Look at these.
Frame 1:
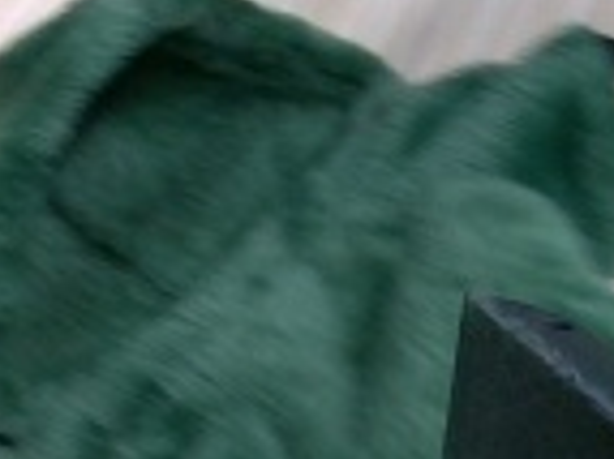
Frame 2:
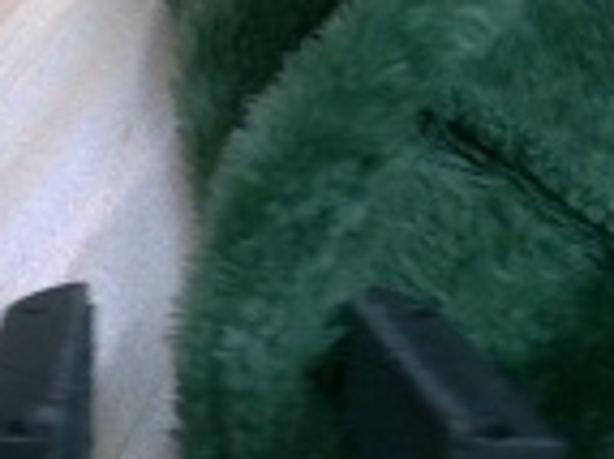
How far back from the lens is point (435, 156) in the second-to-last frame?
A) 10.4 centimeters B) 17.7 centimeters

B)

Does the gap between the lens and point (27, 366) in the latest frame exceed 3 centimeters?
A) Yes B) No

A)

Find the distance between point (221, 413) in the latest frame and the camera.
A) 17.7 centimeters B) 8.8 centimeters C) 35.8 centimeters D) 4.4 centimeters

B)

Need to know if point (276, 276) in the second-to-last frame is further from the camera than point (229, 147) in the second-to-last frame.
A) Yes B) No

B)

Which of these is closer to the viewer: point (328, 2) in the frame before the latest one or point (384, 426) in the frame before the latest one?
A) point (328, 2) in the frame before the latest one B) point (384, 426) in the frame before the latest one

B)

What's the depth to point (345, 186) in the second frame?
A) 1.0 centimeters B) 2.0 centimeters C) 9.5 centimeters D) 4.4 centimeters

C)

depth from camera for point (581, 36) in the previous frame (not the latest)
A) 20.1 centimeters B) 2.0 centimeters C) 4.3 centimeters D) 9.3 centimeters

A)

